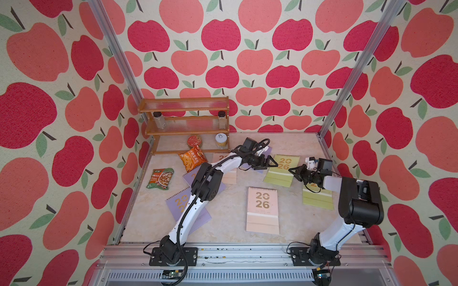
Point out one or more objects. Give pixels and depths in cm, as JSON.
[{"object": "wooden three-tier shelf rack", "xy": [175, 125], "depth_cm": 116.9}, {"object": "yellow pull-tab can", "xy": [221, 138], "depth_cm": 111.7}, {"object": "front aluminium rail", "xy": [366, 269], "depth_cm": 75.7}, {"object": "green snack bag", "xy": [161, 178], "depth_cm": 98.0}, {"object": "red round tin can", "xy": [193, 140], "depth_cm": 113.5}]
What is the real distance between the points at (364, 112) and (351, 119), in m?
0.112
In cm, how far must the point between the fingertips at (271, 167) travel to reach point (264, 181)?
9.4
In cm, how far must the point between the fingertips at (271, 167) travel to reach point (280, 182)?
9.7
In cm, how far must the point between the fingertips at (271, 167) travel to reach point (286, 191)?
15.1
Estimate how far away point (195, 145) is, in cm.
108.1
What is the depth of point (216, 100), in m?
1.054
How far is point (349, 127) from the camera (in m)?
0.994
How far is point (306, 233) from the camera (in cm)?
81.9
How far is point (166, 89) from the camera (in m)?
1.015
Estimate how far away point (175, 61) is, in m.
0.900
